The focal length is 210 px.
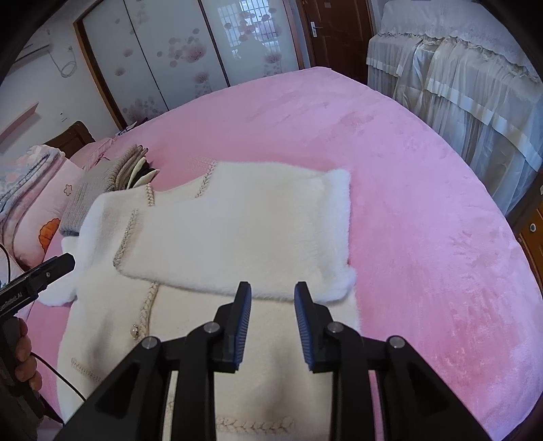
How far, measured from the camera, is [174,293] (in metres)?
0.24

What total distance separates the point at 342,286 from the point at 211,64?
2113 mm

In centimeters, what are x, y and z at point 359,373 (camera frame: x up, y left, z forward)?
(-4.5, -2.8, 5.2)

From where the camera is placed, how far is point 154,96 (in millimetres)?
1554

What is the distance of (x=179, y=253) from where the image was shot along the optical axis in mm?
278

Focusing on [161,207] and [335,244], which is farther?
[161,207]

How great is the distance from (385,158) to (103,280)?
0.56 meters

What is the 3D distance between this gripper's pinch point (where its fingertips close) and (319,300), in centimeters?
9.1

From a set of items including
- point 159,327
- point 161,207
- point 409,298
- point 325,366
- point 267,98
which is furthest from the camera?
point 267,98

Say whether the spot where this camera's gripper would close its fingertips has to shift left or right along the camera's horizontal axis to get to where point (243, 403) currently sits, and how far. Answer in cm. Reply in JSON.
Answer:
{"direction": "left", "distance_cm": 2.9}

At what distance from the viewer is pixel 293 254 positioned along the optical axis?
0.23 metres

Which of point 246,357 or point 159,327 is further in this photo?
point 159,327

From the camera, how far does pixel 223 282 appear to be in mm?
237

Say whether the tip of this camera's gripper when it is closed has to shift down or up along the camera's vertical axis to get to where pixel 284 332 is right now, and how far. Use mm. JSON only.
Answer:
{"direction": "down", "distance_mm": 62}

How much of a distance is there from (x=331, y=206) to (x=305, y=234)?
1.98 inches

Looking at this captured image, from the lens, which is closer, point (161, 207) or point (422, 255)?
point (422, 255)

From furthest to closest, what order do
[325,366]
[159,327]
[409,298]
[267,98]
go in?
[267,98] > [159,327] > [409,298] > [325,366]

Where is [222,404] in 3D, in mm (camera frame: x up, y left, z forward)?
(-172, 50, 151)

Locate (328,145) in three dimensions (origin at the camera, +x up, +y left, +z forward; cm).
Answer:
(17.2, -10.9, 36.9)

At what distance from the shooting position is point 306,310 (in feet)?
0.30

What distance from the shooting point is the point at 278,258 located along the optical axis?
0.781ft

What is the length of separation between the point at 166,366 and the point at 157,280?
0.23 meters

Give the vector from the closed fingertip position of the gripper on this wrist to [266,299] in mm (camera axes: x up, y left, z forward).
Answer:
(-34, 7, 87)

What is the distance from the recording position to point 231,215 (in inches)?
11.67

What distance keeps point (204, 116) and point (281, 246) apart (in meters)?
0.77

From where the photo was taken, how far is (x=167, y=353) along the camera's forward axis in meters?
0.06

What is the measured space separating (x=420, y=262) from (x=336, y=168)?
0.20 m
